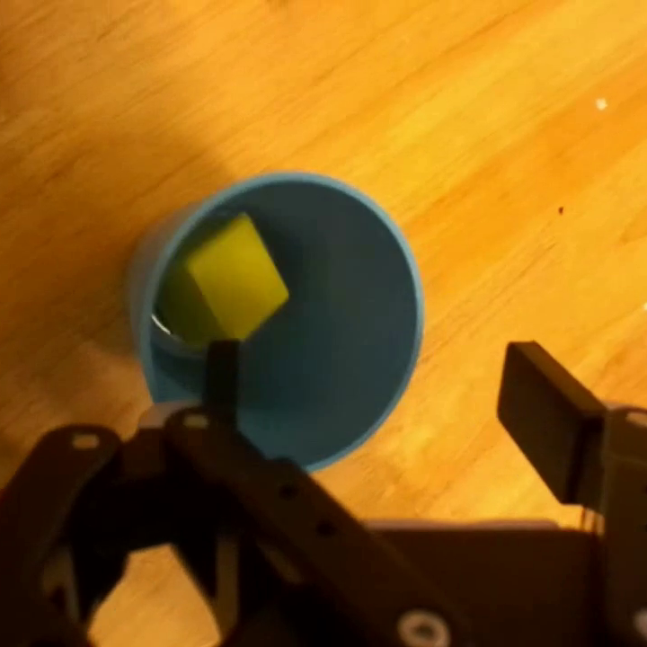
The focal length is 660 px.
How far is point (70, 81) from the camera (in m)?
0.20
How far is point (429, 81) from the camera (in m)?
0.24
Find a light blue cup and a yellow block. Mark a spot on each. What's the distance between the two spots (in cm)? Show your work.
Light blue cup: pixel (350, 296), depth ≈ 20.0 cm
Yellow block: pixel (243, 279), depth ≈ 20.2 cm
Gap across the image ≈ 3.3 cm
Depth gap = 20.2 - 20.0 = 0.2 cm
Total distance = √(gap across the image² + depth gap²) = √(3.3² + 0.2²) = 3.3 cm
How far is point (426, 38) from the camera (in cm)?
24.0
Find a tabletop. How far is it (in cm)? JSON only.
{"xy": [629, 225], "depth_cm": 29.5}
